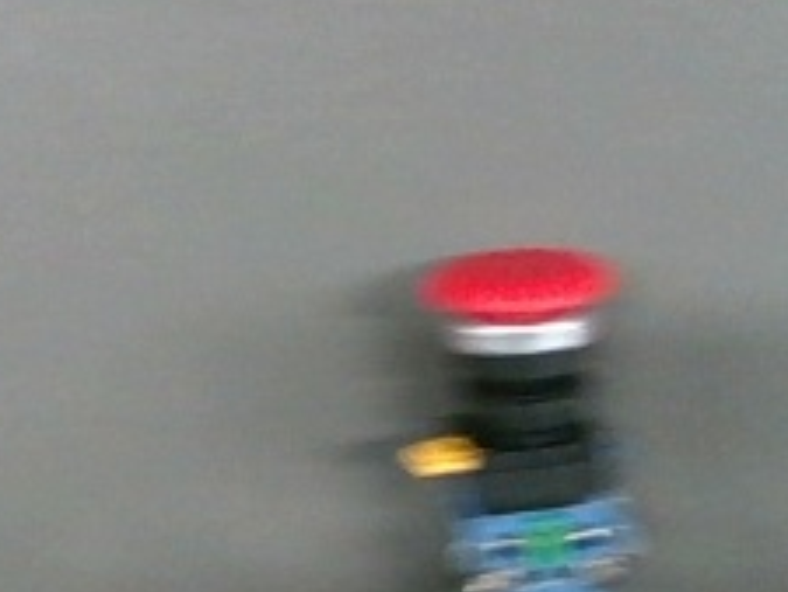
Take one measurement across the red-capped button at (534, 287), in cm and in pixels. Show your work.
True size: about 4.1 cm
Opposite edges: (422, 287), (618, 287)
Size in pixels = 618 - 422 = 196 px
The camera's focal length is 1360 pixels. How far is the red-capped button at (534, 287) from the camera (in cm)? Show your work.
Distance from the camera = focal length * true size / size in pixels = 1360 * 4.1 / 196 = 28.4 cm
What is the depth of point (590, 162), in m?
0.309
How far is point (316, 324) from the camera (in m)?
0.312
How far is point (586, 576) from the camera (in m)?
0.296
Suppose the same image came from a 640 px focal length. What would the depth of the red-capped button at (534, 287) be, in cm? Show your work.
Distance from the camera = focal length * true size / size in pixels = 640 * 4.1 / 196 = 13.4 cm
